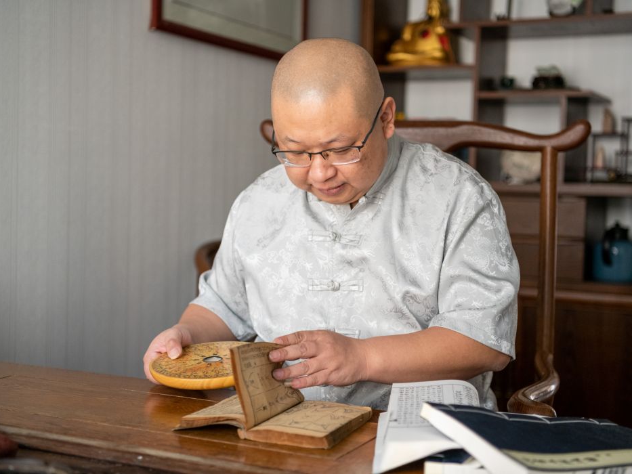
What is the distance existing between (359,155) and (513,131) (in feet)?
1.93

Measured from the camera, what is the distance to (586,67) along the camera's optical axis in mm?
3309

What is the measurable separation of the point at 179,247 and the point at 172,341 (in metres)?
1.22

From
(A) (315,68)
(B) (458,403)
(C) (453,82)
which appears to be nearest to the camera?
(B) (458,403)

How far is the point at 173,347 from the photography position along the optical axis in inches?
52.4

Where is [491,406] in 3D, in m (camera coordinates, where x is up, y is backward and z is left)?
(-0.35, -1.47, -0.36)

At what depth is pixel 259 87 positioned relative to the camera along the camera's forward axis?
293 cm

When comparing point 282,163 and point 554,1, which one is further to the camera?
point 554,1

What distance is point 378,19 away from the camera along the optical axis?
3.51 meters

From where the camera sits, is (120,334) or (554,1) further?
(554,1)

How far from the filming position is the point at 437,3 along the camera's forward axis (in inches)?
131

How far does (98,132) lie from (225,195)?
729mm

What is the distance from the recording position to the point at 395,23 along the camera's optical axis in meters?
3.63

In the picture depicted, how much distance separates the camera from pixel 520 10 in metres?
3.43

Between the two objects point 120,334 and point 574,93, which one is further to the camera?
point 574,93

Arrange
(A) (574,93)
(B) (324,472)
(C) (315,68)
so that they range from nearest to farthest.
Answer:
(B) (324,472)
(C) (315,68)
(A) (574,93)

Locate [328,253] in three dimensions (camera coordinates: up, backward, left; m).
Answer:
(-0.03, -1.50, -0.03)

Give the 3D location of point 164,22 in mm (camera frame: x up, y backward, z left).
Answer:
(696, -2339, 493)

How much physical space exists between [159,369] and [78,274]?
93 centimetres

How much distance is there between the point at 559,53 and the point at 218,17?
1.68 meters

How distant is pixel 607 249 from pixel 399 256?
5.89ft

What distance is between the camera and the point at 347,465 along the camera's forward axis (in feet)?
2.92

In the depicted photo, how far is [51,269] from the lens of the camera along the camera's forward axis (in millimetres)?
2003
